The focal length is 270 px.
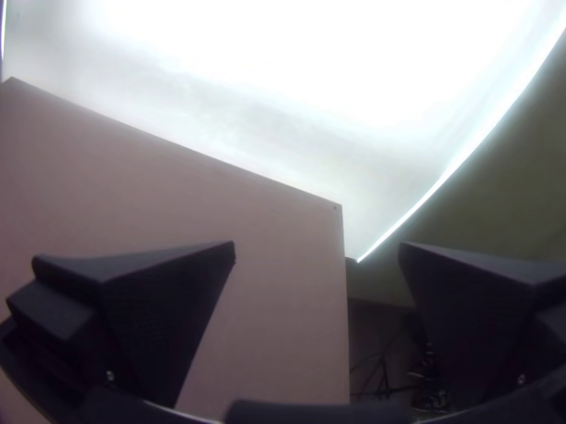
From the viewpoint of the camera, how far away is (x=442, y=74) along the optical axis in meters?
0.490

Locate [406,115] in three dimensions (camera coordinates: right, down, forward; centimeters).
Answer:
(30.5, -23.9, 58.9)

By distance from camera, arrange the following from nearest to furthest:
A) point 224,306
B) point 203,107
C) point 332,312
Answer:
1. point 224,306
2. point 332,312
3. point 203,107

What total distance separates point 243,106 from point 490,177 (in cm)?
76.9

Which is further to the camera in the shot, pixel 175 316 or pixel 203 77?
pixel 203 77

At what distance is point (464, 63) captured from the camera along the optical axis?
1.497 ft

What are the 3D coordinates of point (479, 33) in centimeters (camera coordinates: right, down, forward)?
(43.8, -40.0, 38.9)

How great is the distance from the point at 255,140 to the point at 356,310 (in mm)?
1198

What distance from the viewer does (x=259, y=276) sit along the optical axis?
0.487 m

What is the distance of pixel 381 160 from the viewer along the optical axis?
2.305 feet

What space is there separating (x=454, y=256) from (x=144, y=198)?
0.532 m

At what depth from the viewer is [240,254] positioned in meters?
0.501

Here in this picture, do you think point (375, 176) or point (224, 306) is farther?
point (375, 176)

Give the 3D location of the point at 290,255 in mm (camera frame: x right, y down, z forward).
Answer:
(14, 88, 540)

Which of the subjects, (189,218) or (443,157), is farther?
(443,157)

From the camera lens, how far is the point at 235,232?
524 millimetres

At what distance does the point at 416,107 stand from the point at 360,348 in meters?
1.286

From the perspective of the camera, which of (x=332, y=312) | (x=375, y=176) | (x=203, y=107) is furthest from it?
(x=375, y=176)

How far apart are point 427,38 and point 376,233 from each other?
690 millimetres

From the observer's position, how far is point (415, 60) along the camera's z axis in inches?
18.95

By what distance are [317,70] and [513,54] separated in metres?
0.517

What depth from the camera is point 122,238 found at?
42.0cm

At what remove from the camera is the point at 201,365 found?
0.351 m
